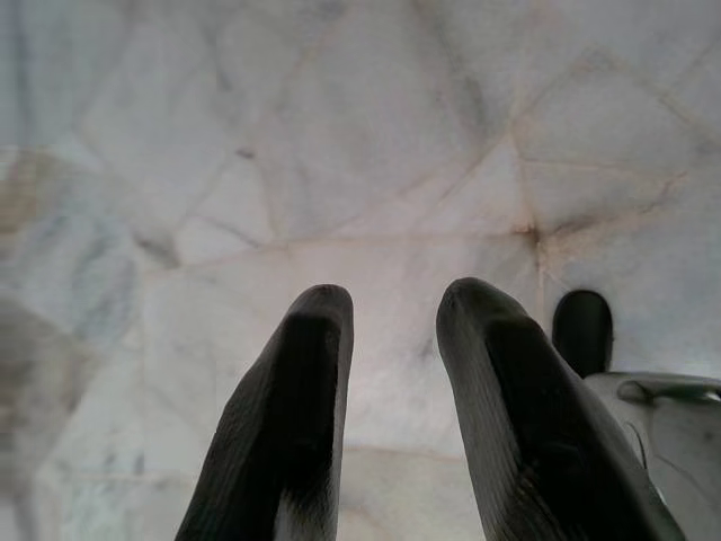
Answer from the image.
the spot at (282, 229) depth value: 747 mm.
foreground pick, the spot at (202, 290) vs the spot at (668, 76): The spot at (668, 76).
depth of the spot at (509, 27): 621 mm.
depth of the spot at (301, 281): 736 mm.
the spot at (665, 203) camera distance: 571 mm.
point-to-point distance the spot at (668, 76)–the spot at (282, 229): 573 mm.
